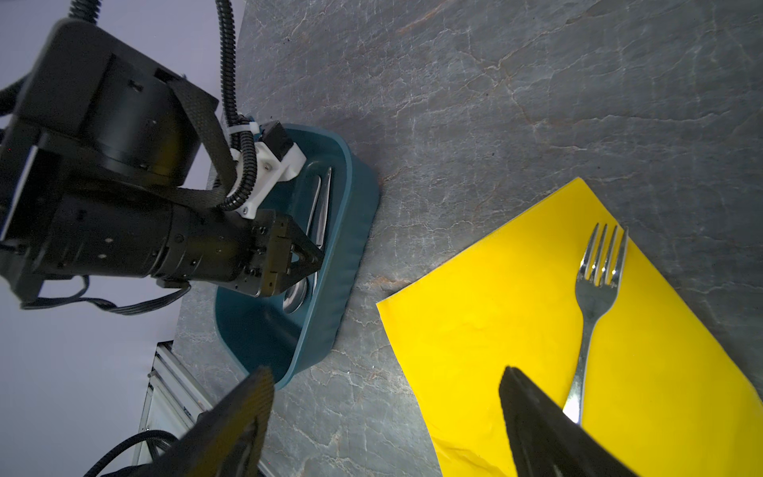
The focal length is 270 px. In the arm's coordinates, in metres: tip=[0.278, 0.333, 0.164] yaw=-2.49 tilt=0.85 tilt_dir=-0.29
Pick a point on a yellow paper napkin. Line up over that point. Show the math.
Yellow paper napkin: at (488, 315)
Spot straight below the gripper: (486, 326)
Error right in the image ≈ 0.002 m
Error up in the image ≈ 0.008 m
Image right, in the arm's axes = (cos(yaw), sin(yaw)) = (cos(-2.49), sin(-2.49)) = (-0.795, -0.606)
Image up, in the arm's axes = (-sin(yaw), cos(yaw)) = (0.606, -0.795)
Move = error right × image right + error up × image up = 0.002 × (-0.795, -0.606) + 0.008 × (0.606, -0.795) = (0.003, -0.008) m
New position = tip + move = (0.278, 0.333) + (0.003, -0.008) = (0.281, 0.325) m
Distance to move = √(0.003² + (-0.008)²) = 0.009 m
Lined up before moving (within 0.02 m)? 0.009 < 0.02, so yes
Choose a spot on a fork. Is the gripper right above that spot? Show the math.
Fork: at (594, 292)
Spot straight below the gripper: (486, 326)
Error right in the image ≈ 0.073 m
Error up in the image ≈ 0.026 m
Image right, in the arm's axes = (cos(yaw), sin(yaw)) = (cos(-2.49), sin(-2.49)) = (-0.795, -0.606)
Image up, in the arm's axes = (-sin(yaw), cos(yaw)) = (0.606, -0.795)
Move = error right × image right + error up × image up = 0.073 × (-0.795, -0.606) + 0.026 × (0.606, -0.795) = (-0.042, -0.065) m
New position = tip + move = (0.278, 0.333) + (-0.042, -0.065) = (0.236, 0.268) m
Distance to move = √((-0.042)² + (-0.065)²) = 0.077 m
Lined up (within 0.02 m)? 0.077 ≥ 0.02, so no
